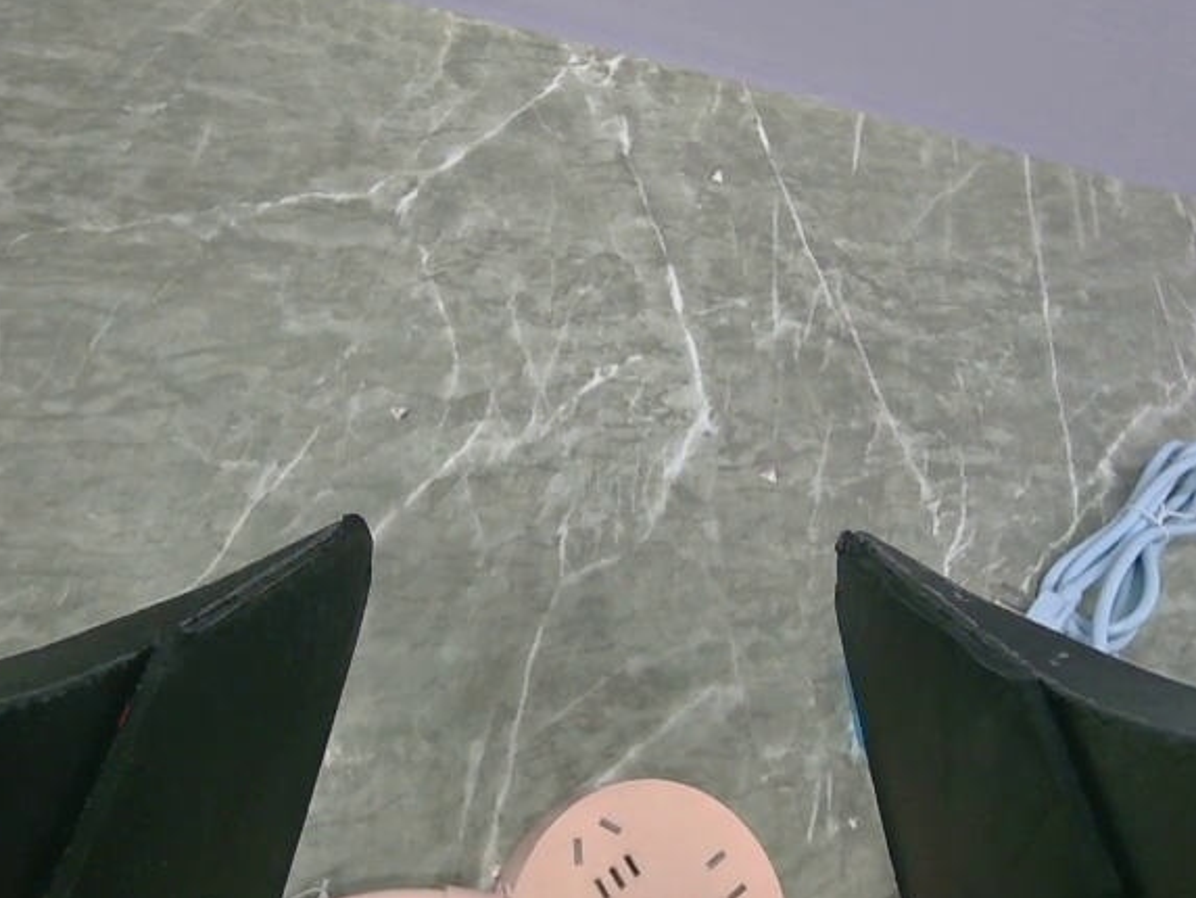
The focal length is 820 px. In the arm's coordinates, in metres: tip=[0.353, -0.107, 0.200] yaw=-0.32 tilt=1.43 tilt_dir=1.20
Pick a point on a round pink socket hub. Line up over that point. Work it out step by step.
Round pink socket hub: pixel (646, 861)
Going straight down, the gripper lands at: (444, 739)
Gap right in the picture: about 0.069 m
Gap up in the picture: about -0.039 m
Picture right, in the arm's axes = (cos(yaw), sin(yaw)) = (cos(-0.32), sin(-0.32)) = (0.949, -0.315)
Picture up, in the arm's axes = (-sin(yaw), cos(yaw)) = (0.315, 0.949)
Move = gap right * picture right + gap up * picture up = 0.069 * (0.949, -0.315) + (-0.039) * (0.315, 0.949) = (0.053, -0.059) m
New position = tip + move = (0.353, -0.107) + (0.053, -0.059) = (0.406, -0.166) m
Distance to move = sqrt(0.053^2 + (-0.059)^2) = 0.079 m
Lined up before the move (within 0.02 m)? 0.079 >= 0.02, so no
